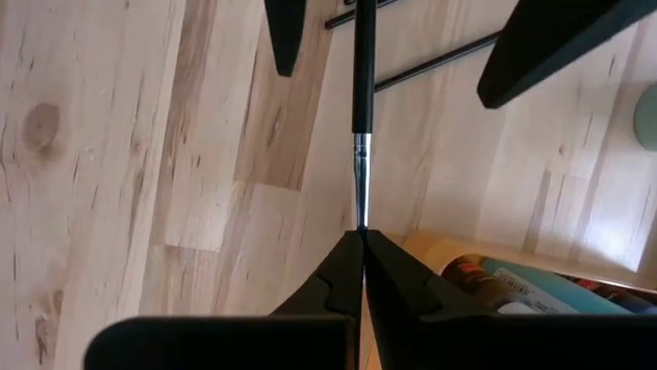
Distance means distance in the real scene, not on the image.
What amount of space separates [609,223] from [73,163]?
1.277 feet

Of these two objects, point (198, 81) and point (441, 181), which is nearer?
point (198, 81)

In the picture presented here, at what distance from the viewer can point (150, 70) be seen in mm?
199

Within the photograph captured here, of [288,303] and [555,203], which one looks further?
[555,203]

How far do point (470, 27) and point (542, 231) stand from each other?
0.165m

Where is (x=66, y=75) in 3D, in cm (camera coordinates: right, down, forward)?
(-14.8, -6.2, 19.2)

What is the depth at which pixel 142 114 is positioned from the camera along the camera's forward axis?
201mm

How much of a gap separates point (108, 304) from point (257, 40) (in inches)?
7.45

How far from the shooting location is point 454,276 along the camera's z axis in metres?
0.205

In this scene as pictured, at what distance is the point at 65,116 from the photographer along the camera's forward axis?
0.195 m

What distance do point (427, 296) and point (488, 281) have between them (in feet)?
0.486

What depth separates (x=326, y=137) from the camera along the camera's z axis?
0.727ft

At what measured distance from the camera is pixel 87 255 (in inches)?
8.16

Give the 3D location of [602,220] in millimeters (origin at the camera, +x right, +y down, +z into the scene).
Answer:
(223, 29, 269)

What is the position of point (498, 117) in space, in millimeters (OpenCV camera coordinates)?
(122, -49, 240)

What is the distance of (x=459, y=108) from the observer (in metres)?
0.234

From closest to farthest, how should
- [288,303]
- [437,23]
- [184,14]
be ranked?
[288,303]
[184,14]
[437,23]

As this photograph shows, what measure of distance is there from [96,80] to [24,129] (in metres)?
0.048

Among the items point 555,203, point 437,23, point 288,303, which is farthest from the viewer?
point 555,203

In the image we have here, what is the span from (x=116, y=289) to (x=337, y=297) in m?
0.206

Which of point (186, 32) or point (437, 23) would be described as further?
point (437, 23)

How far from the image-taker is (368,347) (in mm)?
249

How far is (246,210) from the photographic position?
0.220 meters
